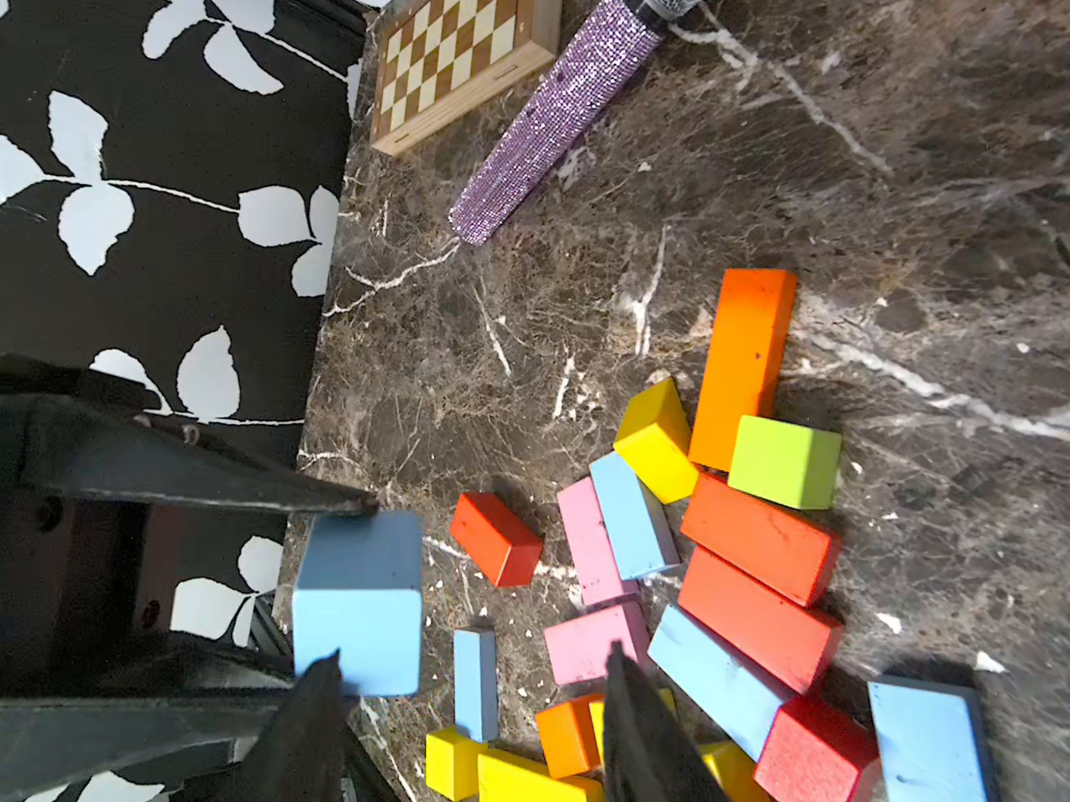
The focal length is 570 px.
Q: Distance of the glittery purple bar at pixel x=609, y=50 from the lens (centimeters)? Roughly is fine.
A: 33 cm
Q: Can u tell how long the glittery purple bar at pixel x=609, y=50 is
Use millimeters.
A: 175 mm
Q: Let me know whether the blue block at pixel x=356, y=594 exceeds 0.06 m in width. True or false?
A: false
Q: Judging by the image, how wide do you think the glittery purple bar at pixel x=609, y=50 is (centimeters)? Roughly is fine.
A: 4 cm
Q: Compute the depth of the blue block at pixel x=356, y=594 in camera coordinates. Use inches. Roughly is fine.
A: 5 in
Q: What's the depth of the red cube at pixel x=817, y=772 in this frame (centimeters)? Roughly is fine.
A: 20 cm
